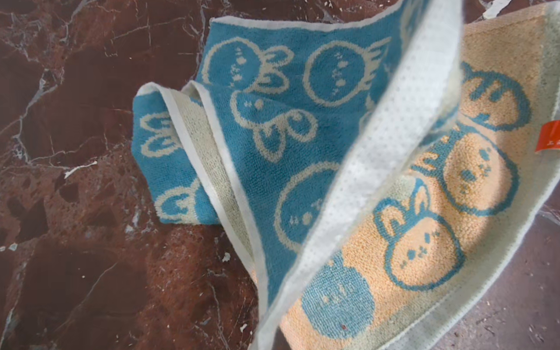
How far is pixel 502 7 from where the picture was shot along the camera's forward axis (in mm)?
238

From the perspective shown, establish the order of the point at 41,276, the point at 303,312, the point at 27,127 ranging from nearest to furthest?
the point at 303,312 → the point at 41,276 → the point at 27,127

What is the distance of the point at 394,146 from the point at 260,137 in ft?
0.35

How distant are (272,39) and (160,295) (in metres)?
0.19

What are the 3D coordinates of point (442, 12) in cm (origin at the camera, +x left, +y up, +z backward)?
(-4.0, 3.8, -8.1)

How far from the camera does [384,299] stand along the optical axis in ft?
0.57

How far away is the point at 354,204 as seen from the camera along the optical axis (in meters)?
0.09

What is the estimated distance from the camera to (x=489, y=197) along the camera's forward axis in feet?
0.59

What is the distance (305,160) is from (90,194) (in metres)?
0.16

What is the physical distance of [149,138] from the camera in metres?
0.19

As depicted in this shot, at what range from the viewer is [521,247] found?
184 millimetres

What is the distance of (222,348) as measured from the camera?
0.17 metres

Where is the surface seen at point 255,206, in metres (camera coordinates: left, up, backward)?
(0.015, -0.018, -0.172)

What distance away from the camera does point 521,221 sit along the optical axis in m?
0.18

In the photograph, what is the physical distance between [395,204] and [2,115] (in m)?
0.31

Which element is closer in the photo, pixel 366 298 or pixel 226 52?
pixel 366 298

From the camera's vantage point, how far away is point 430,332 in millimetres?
169

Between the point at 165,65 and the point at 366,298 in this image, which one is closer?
the point at 366,298

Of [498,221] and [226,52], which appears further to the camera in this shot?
[226,52]

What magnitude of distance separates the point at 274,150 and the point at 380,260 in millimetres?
88

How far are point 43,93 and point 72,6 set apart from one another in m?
0.08

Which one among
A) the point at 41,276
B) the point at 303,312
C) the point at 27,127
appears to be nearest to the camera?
the point at 303,312

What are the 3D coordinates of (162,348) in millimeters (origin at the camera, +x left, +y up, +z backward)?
(74, -103, -174)
